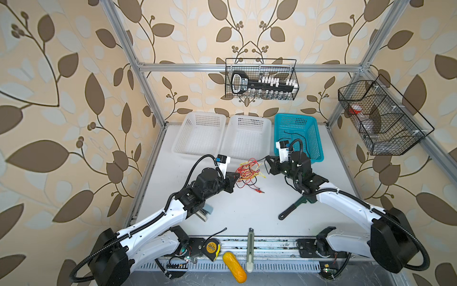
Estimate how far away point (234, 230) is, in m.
0.80
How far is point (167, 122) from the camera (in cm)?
127.2
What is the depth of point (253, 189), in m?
0.88
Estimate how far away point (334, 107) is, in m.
1.16
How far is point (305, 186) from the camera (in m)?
0.62
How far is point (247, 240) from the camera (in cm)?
77.2
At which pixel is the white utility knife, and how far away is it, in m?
(250, 234), 0.779 m
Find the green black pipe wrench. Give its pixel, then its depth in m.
(300, 201), 0.865 m
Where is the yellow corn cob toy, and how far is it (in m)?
(234, 265), 0.681 m
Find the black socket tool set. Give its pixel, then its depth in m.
(241, 83), 0.855 m
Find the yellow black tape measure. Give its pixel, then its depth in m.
(211, 247), 0.724 m
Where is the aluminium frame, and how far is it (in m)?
(212, 252), 0.712 m
